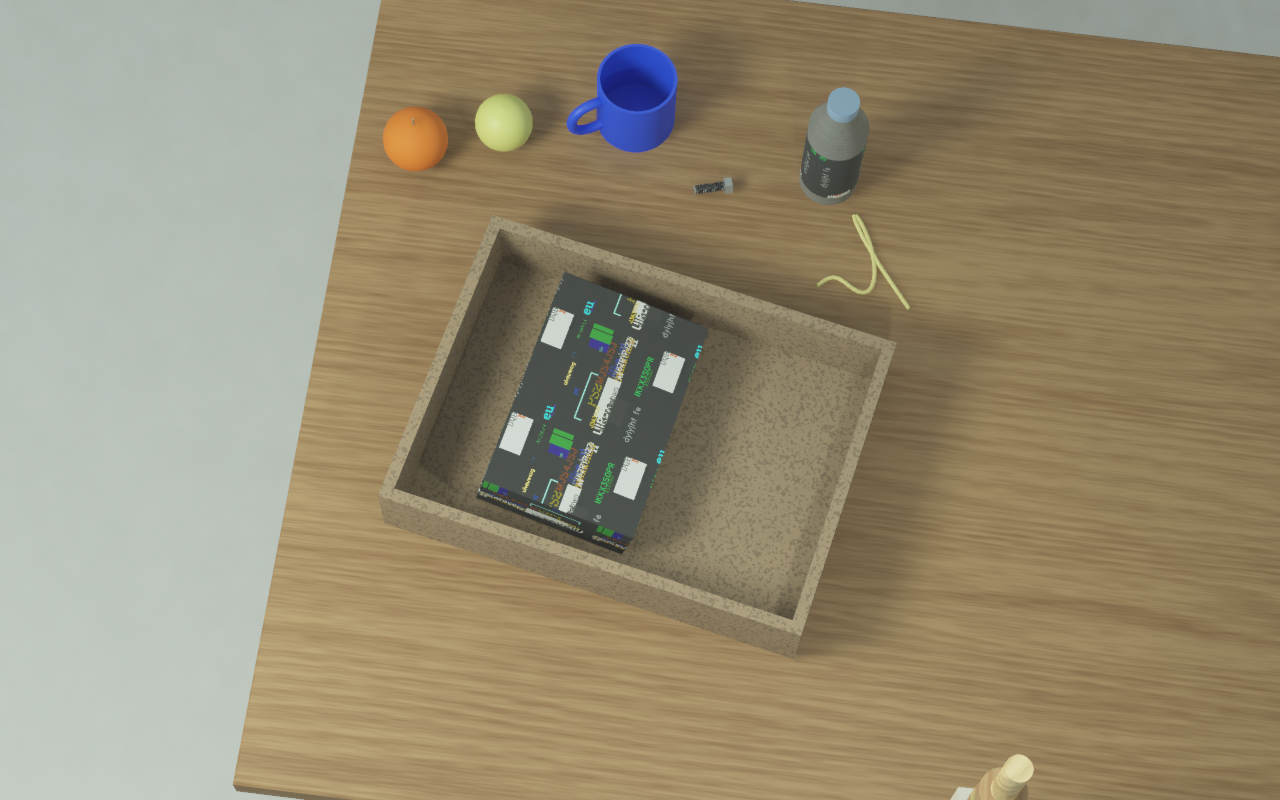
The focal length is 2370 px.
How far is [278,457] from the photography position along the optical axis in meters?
3.098

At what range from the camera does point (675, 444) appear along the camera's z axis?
2239 millimetres

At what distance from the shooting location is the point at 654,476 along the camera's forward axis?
2.167 m

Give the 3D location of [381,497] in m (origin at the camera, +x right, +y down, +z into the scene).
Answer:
(-0.233, 0.088, 2.138)

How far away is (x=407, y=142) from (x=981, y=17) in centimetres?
132.5

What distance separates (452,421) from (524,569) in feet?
0.533

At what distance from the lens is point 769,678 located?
84.95 inches

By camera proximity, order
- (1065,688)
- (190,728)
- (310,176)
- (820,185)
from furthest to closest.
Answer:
(310,176)
(190,728)
(820,185)
(1065,688)

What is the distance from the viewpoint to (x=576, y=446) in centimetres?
216.2

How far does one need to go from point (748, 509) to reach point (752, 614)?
14.4 cm

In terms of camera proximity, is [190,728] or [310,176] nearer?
[190,728]

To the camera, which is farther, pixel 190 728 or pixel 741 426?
pixel 190 728

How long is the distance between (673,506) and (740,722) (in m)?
0.214

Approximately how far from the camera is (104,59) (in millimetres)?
3319

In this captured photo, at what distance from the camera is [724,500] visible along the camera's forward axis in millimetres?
2219

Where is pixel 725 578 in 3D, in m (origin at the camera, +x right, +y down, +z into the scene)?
(0.079, 0.165, 2.190)

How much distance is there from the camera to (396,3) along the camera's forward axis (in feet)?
7.939

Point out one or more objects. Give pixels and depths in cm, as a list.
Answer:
- ball (503, 122): 231.0 cm
- mug (632, 99): 237.9 cm
